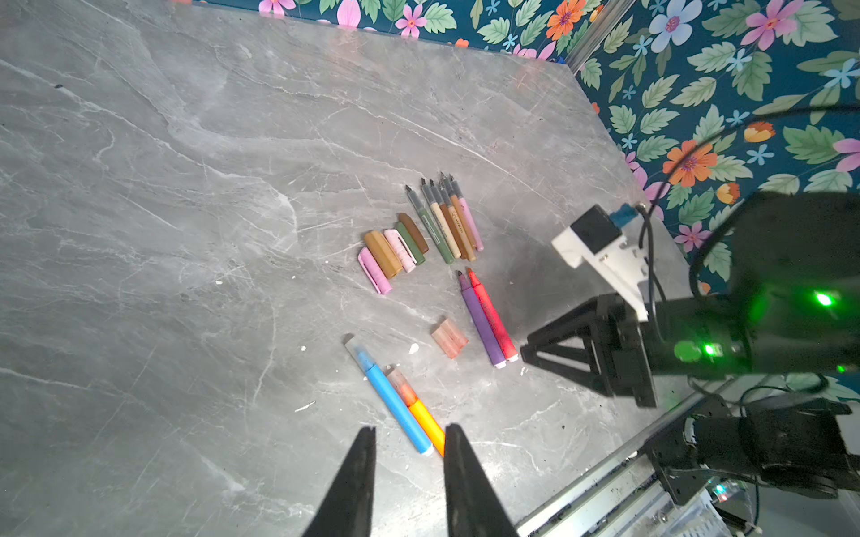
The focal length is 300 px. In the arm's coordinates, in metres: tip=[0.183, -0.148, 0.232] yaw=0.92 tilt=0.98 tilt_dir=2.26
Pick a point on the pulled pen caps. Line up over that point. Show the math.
Pulled pen caps: at (388, 256)
Spot straight below the gripper: (330, 440)
Gap right in the picture ~ 0.044 m
Gap up in the picture ~ 0.186 m
Picture right, in the arm's axes = (cos(yaw), sin(yaw)) = (cos(0.92), sin(0.92)) = (0.606, 0.796)
Picture up, in the arm's axes = (-sin(yaw), cos(yaw)) = (-0.796, 0.606)
Move = gap right * picture right + gap up * picture up = 0.044 * (0.606, 0.796) + 0.186 * (-0.796, 0.606) = (-0.121, 0.148) m
Goal = tip + move = (0.183, -0.148) + (-0.121, 0.148) = (0.062, 0.000) m
Distance to move = sqrt((-0.121)**2 + 0.148**2) = 0.191 m
Lined up before moving (within 0.02 m)? 0.191 >= 0.02, so no
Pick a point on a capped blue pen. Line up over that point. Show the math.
Capped blue pen: at (395, 404)
Spot straight below the gripper: (330, 440)
Gap right in the picture ~ 0.059 m
Gap up in the picture ~ 0.030 m
Picture right, in the arm's axes = (cos(yaw), sin(yaw)) = (cos(0.92), sin(0.92)) = (0.606, 0.796)
Picture up, in the arm's axes = (-sin(yaw), cos(yaw)) = (-0.796, 0.606)
Move = gap right * picture right + gap up * picture up = 0.059 * (0.606, 0.796) + 0.030 * (-0.796, 0.606) = (0.012, 0.065) m
Goal = tip + move = (0.183, -0.148) + (0.012, 0.065) = (0.195, -0.083) m
Distance to move = sqrt(0.012**2 + 0.065**2) = 0.066 m
Lined up before moving (within 0.02 m)? 0.066 >= 0.02, so no
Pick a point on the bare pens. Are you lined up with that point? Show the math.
Bare pens: at (444, 224)
Spot straight below the gripper: (330, 440)
Gap right in the picture ~ 0.123 m
Gap up in the picture ~ 0.248 m
Picture right, in the arm's axes = (cos(yaw), sin(yaw)) = (cos(0.92), sin(0.92)) = (0.606, 0.796)
Picture up, in the arm's axes = (-sin(yaw), cos(yaw)) = (-0.796, 0.606)
Move = gap right * picture right + gap up * picture up = 0.123 * (0.606, 0.796) + 0.248 * (-0.796, 0.606) = (-0.123, 0.248) m
Goal = tip + move = (0.183, -0.148) + (-0.123, 0.248) = (0.060, 0.100) m
Distance to move = sqrt((-0.123)**2 + 0.248**2) = 0.277 m
Lined up (within 0.02 m)? 0.277 >= 0.02, so no
